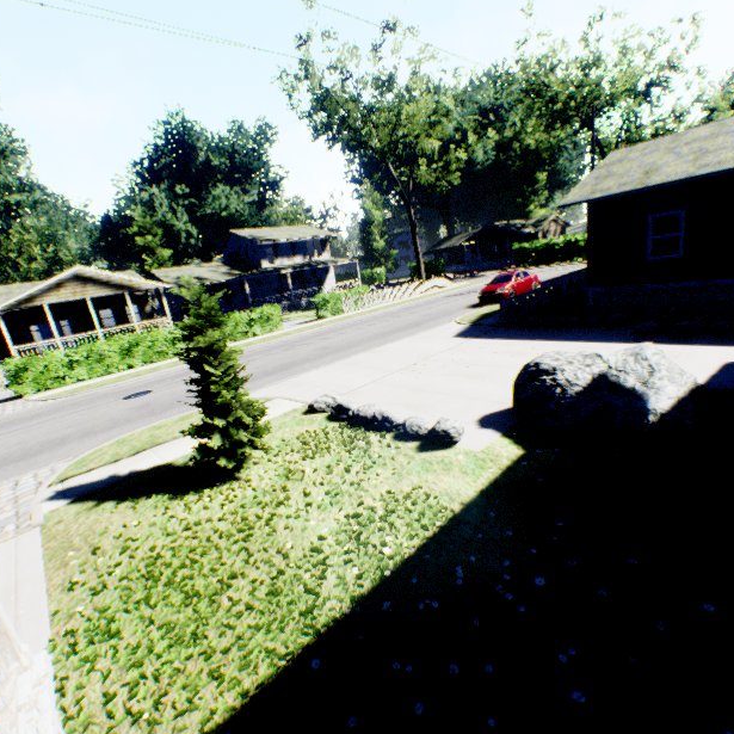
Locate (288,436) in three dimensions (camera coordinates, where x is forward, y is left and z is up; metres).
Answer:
(8.76, 1.81, -1.60)

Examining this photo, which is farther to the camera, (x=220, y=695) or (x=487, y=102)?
(x=487, y=102)

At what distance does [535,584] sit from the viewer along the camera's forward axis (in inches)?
156

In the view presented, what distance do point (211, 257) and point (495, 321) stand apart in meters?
61.0

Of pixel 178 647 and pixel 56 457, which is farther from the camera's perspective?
pixel 56 457

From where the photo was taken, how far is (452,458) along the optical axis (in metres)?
6.64

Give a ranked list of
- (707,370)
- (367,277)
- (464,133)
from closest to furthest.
(707,370) < (367,277) < (464,133)

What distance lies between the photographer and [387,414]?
814 centimetres

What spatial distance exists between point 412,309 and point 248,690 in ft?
82.8

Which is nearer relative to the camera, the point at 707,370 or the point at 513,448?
the point at 513,448

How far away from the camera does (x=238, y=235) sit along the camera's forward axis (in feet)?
154

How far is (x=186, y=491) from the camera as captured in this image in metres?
6.96

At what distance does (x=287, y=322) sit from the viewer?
32.2 meters

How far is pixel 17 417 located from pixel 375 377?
46.7ft

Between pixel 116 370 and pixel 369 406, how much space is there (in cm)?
1832

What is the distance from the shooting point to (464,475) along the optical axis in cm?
609

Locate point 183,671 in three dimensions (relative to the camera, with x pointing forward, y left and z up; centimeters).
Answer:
(358, 175, -290)

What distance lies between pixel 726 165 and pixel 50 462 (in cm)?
2063

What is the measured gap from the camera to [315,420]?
9.42 meters

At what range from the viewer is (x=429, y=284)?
1481 inches

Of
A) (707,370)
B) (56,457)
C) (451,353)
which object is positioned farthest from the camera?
(451,353)

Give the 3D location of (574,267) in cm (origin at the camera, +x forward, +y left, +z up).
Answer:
(3828, -2066, 980)

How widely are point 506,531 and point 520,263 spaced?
51804 millimetres
